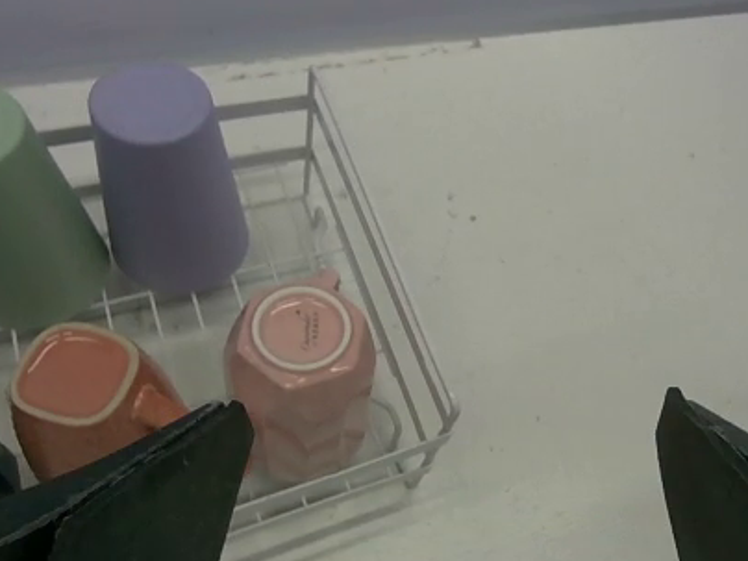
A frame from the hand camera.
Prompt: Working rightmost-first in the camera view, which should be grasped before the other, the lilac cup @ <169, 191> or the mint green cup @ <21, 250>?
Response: The lilac cup

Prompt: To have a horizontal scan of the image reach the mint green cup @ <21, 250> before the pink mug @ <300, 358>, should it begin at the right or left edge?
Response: Left

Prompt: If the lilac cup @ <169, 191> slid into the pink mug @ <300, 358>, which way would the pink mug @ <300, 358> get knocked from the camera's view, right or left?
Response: Right

